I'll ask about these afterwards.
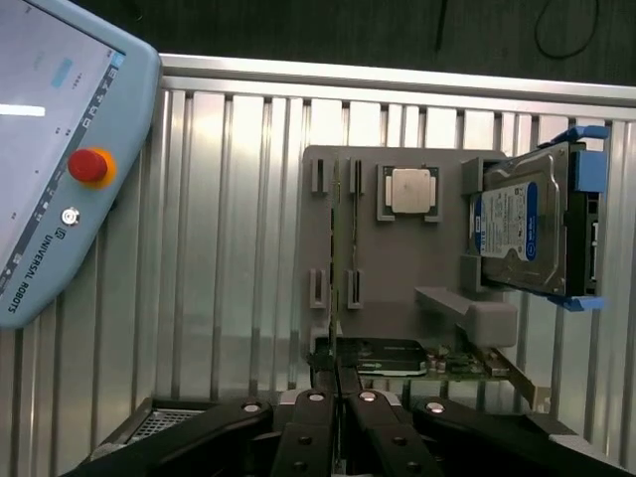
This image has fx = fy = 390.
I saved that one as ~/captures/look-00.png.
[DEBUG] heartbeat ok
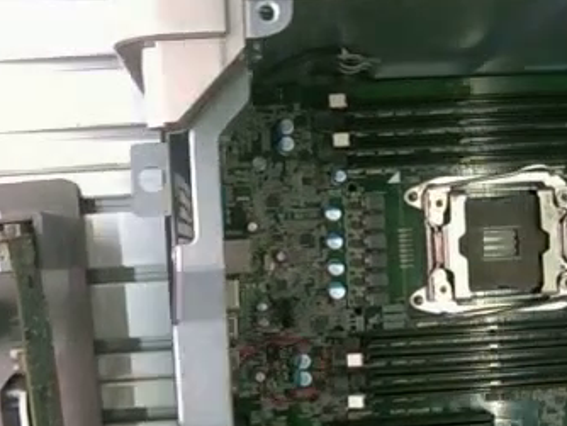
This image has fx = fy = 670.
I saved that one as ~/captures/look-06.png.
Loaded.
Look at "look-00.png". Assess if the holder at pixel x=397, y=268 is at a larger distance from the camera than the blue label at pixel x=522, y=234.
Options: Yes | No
Yes
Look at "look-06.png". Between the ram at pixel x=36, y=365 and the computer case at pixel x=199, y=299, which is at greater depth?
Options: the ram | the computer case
the ram
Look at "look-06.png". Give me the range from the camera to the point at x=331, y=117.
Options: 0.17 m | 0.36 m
0.36 m
